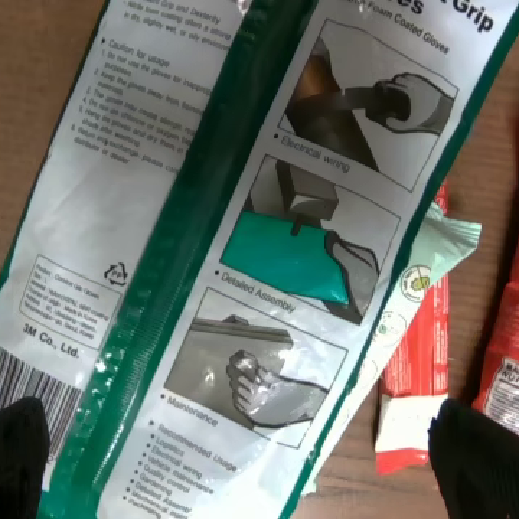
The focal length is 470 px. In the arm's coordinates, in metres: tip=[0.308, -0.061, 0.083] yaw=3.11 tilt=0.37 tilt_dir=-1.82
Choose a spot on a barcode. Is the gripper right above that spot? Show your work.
Barcode: pixel (19, 381)
Where the gripper would land: (217, 349)
Offset right in the picture ≈ -0.068 m
Offset up in the picture ≈ -0.015 m
Picture right, in the arm's axes = (cos(yaw), sin(yaw)) = (cos(3.11), sin(3.11)) = (-1.000, 0.032)
Picture up, in the arm's axes = (-sin(yaw), cos(yaw)) = (-0.032, -1.000)
Move = offset right · picture right + offset up · picture up = -0.068 · (-1.000, 0.032) + (-0.015) · (-0.032, -1.000) = (0.068, 0.013) m
Goal = tip + move = (0.308, -0.061) + (0.068, 0.013) = (0.376, -0.048) m
Length of the move = √(0.068² + 0.013²) = 0.069 m
Lined up (within 0.02 m)? 0.069 ≥ 0.02, so no
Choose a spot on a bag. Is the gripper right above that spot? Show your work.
Bag: pixel (160, 325)
Where the gripper would land: (217, 349)
Offset right in the picture ≈ -0.018 m
Offset up in the picture ≈ 0.006 m
Picture right, in the arm's axes = (cos(yaw), sin(yaw)) = (cos(3.11), sin(3.11)) = (-1.000, 0.032)
Picture up, in the arm's axes = (-sin(yaw), cos(yaw)) = (-0.032, -1.000)
Move = offset right · picture right + offset up · picture up = -0.018 · (-1.000, 0.032) + 0.006 · (-0.032, -1.000) = (0.018, -0.007) m
Goal = tip + move = (0.308, -0.061) + (0.018, -0.007) = (0.326, -0.068) m
Length of the move = √(0.018² + (-0.007)²) = 0.019 m
Lined up (within 0.02 m)? 0.019 < 0.02, so yes
